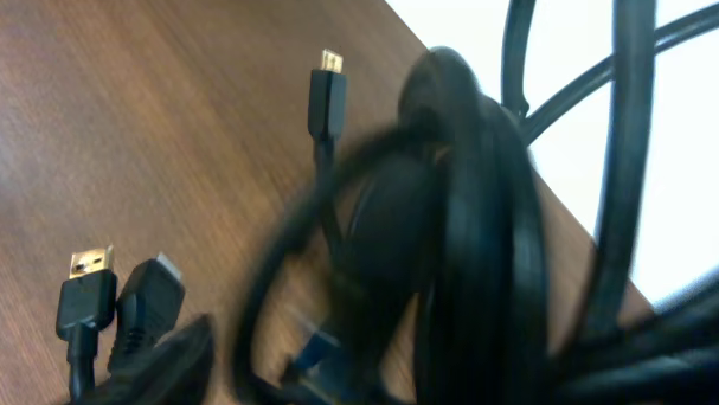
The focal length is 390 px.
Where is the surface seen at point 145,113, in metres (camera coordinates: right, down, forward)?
(-0.236, -0.098, 0.418)

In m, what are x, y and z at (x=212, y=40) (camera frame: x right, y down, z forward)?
(-0.196, -0.216, 0.509)

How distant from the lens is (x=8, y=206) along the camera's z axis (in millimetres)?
327

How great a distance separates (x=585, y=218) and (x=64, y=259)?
2.238ft

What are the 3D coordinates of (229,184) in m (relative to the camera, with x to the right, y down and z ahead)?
(-0.141, -0.020, 0.417)

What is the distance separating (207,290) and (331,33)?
0.448 metres

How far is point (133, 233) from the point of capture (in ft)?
1.164

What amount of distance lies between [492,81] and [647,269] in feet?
1.236

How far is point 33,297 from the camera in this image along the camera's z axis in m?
0.303

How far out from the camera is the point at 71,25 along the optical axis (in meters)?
0.436

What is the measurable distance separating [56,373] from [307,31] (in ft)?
1.716

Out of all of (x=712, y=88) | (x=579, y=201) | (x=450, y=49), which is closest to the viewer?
(x=712, y=88)

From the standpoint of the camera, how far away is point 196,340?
0.297ft

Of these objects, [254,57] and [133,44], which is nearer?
[133,44]

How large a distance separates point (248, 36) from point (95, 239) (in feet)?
1.130

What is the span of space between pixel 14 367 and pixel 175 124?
0.852 feet

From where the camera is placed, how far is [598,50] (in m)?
0.514

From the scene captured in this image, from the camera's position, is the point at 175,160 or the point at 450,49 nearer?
the point at 175,160

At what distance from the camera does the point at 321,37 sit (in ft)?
1.974

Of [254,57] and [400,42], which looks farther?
[400,42]

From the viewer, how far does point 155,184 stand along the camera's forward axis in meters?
0.386

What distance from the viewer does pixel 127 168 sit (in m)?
0.382

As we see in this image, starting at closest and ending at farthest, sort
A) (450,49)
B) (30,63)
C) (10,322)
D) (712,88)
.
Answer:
(10,322) < (30,63) < (712,88) < (450,49)
